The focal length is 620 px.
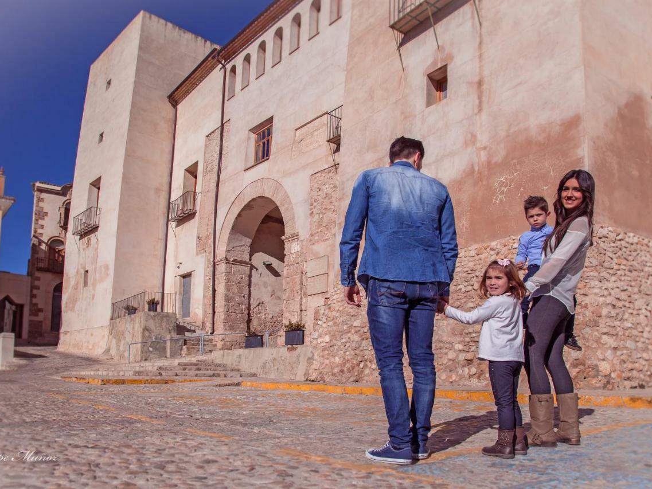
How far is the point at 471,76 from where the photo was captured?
1066 centimetres

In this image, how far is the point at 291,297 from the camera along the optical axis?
1564 cm

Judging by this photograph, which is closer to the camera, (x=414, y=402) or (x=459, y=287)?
(x=414, y=402)

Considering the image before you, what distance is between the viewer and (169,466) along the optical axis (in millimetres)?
2607

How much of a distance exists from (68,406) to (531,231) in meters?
4.00

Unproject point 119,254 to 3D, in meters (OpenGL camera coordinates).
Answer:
(-6.99, -0.33, -20.96)

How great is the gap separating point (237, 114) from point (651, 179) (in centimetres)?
1239

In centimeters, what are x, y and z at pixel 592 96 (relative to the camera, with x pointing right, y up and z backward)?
(378, 210, -889)

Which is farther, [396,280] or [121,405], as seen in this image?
[121,405]

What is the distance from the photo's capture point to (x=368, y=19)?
13.4 meters

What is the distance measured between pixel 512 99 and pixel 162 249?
49.1 feet

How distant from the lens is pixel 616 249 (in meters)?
8.66

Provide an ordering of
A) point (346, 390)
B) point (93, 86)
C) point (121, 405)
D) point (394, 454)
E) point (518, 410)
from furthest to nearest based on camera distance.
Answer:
point (93, 86)
point (346, 390)
point (121, 405)
point (518, 410)
point (394, 454)

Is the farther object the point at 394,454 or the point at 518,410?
the point at 518,410

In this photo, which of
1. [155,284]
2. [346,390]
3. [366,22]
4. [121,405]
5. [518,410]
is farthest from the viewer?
[155,284]

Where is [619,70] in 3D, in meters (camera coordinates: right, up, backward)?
(4.45, 2.64, -9.50)

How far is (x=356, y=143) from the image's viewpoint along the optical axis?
12972mm

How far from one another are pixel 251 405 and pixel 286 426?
185 centimetres

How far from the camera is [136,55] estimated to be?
22444 millimetres

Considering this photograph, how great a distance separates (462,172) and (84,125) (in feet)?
67.2

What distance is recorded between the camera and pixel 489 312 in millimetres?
3320

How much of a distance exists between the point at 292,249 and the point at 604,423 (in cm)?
1168

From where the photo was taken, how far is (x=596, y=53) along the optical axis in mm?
9132
